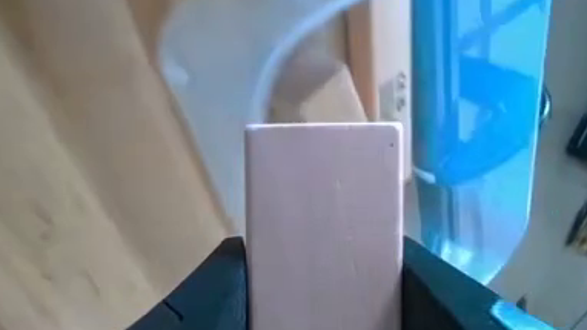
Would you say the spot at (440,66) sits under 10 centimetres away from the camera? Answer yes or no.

no

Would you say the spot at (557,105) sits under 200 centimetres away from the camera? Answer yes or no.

no

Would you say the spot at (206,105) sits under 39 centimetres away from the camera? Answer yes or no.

yes

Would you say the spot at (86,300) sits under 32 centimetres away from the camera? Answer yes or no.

yes

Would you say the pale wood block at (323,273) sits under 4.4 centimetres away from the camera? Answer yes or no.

no

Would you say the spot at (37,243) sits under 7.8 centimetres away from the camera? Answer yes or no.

no

